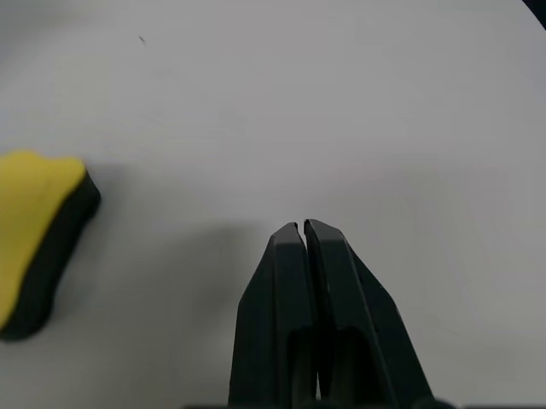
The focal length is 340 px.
Query: I wonder if pixel (316, 248) is further away from the camera than pixel (93, 259).
Result: No.
Query: I wonder if pixel (326, 256) is further away from the camera than pixel (64, 307).
Result: No.
Query: Please estimate how far pixel (53, 295) lies from pixel (316, 248).
Result: About 9.4 cm.
Query: Could you check if pixel (53, 295) is closer to the camera than 20 cm?
Result: Yes.
Query: how far pixel (35, 198) from pixel (64, 307)
Result: About 3.8 cm.
Query: depth of pixel (18, 201)
Result: About 11.1 cm.
